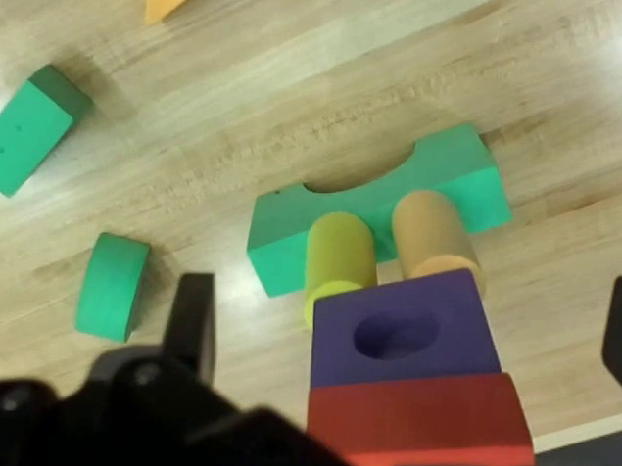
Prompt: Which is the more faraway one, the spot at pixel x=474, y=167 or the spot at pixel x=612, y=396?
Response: The spot at pixel x=612, y=396.

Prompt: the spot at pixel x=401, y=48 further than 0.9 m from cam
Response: Nope.

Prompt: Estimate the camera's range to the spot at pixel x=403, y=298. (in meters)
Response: 0.334 m.

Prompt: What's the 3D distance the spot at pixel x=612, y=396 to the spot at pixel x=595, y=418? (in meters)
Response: 0.024 m.

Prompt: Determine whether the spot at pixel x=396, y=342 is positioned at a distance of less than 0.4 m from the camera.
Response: Yep.

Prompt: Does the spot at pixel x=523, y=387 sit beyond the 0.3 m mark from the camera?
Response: Yep.

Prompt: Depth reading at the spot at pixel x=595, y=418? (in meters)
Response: 0.584 m.

